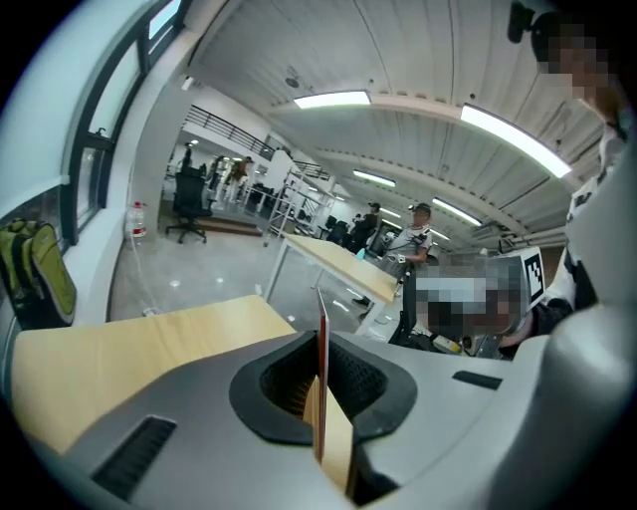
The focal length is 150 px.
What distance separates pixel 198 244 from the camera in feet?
6.022

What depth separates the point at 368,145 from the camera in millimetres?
2657

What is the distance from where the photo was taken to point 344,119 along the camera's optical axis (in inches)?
82.19

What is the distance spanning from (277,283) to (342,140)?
10.911 feet

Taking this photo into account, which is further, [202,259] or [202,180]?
[202,180]

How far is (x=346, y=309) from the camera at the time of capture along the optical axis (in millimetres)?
2120

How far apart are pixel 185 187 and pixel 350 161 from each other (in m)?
3.629

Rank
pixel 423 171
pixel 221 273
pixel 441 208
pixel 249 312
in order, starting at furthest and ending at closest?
pixel 441 208 → pixel 423 171 → pixel 221 273 → pixel 249 312

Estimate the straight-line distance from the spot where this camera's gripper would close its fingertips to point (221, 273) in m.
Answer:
1.851

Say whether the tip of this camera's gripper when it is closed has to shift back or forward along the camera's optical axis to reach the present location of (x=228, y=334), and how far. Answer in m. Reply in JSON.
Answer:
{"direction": "forward", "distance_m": 0.164}

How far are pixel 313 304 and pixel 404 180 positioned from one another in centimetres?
372.5

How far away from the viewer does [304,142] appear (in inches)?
137.28

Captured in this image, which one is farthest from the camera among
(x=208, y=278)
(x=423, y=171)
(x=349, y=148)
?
(x=349, y=148)

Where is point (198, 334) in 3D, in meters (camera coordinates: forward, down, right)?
(0.232, 0.151, -0.235)

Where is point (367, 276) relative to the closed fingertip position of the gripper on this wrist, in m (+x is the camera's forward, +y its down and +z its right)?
(1.036, 0.095, 0.387)

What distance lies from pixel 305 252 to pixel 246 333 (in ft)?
2.957

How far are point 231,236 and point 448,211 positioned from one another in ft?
18.210

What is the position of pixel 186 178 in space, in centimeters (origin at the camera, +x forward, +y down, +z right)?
(171.7, -121.6, -201.6)

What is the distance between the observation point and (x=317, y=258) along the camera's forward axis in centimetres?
111.6

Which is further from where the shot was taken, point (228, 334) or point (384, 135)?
point (384, 135)

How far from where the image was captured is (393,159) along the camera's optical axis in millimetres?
2714

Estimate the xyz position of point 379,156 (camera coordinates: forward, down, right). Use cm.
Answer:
(287.9, -227.7, 139.9)

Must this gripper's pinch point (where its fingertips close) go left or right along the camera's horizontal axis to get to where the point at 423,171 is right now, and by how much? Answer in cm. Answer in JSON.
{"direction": "right", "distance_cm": 220.5}

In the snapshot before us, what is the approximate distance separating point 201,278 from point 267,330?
146.6cm

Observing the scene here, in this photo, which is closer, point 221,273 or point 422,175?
point 221,273

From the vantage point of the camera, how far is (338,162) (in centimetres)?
385.2

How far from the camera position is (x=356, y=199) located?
196.41 inches
